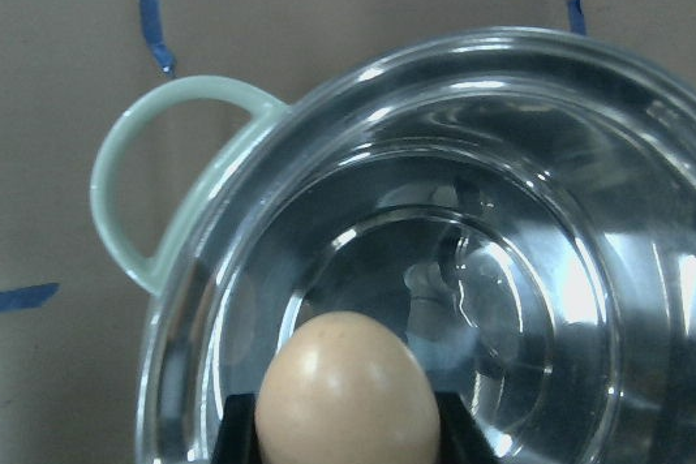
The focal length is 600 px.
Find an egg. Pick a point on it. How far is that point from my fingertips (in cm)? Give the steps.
Where the fingertips would meet: at (342, 431), depth ≈ 16.0 cm
Egg: at (346, 415), depth ≈ 12.7 cm
Ahead = object depth − fingertip depth = 12.7 − 16.0 = -3.3 cm
Right of the fingertips ≈ -0.2 cm
Down from the fingertips ≈ -1.6 cm
Total distance = √(ahead² + right² + down²) = √((-3.3)² + (-0.2)² + (-1.6)²) = 3.7 cm
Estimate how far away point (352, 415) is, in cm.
12.7
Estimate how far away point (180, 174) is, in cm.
29.4
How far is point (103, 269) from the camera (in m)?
0.286
